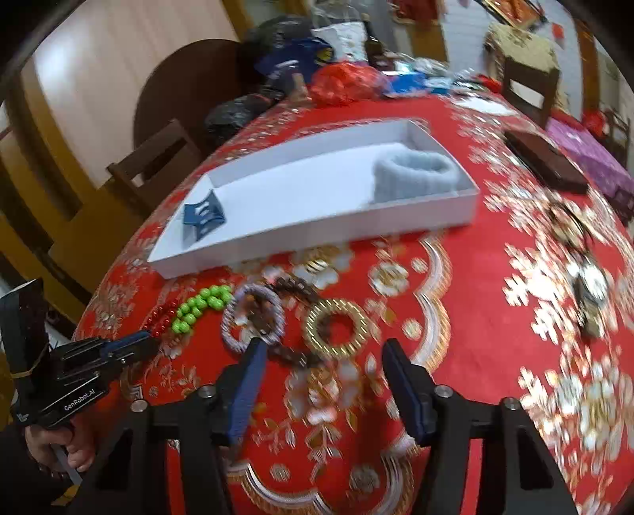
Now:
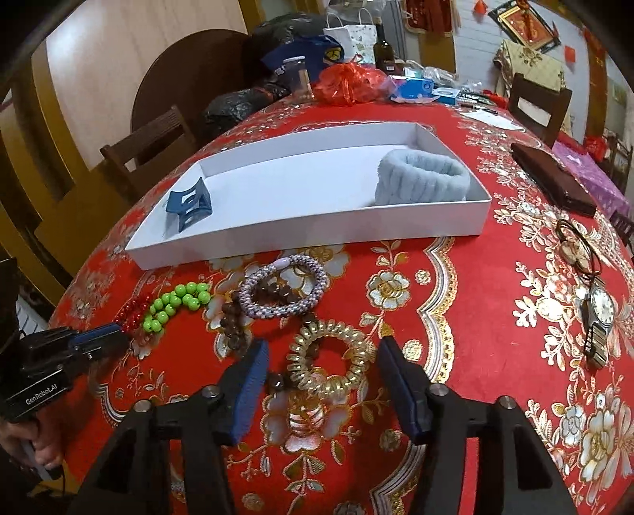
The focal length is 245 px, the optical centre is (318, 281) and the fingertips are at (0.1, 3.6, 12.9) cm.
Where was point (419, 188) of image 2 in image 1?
[411, 186]
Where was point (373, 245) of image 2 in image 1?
[373, 240]
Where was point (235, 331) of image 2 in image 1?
[261, 324]
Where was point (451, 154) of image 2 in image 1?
[441, 149]
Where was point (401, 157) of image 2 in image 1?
[392, 158]
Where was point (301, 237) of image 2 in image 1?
[308, 238]
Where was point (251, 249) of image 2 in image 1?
[264, 252]
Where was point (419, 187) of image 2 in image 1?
[410, 186]
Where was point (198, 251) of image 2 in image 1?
[217, 258]
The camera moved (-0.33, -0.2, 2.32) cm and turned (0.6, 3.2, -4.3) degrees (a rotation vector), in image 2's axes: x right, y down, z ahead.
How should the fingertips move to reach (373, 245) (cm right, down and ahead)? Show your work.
In image 1: (373, 240)
Lens distortion: too large to triangulate
Estimated depth ~ 17.8 cm
Right of the camera = (x - centre x) * depth / focal length = (373 - 318) * 17.8 / 245 = 4.0 cm
Down from the camera = (y - centre y) * depth / focal length = (245 - 281) * 17.8 / 245 = -2.6 cm
Offset = (right, down, depth) - fingertips = (4.0, -2.6, 17.8) - (0.1, 3.6, 12.9) = (3.9, -6.2, 4.9) cm
Between the fingers? no
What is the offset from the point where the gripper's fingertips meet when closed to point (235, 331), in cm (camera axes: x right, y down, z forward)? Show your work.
In image 1: (261, 324)
Lens distortion: small
Without the rotation = (261, 324) rotated by (-0.6, -3.2, 4.3) degrees = (243, 322)
Shift in y = 322 - 331 = -9 px, too small to triangulate
Estimated depth ~ 15.0 cm
Right of the camera ~ -5.4 cm
Down from the camera ~ 3.3 cm
Offset = (right, down, depth) - fingertips = (-5.4, 3.3, 15.0) - (0.1, 3.6, 12.9) = (-5.5, -0.3, 2.1) cm
Between the fingers? no
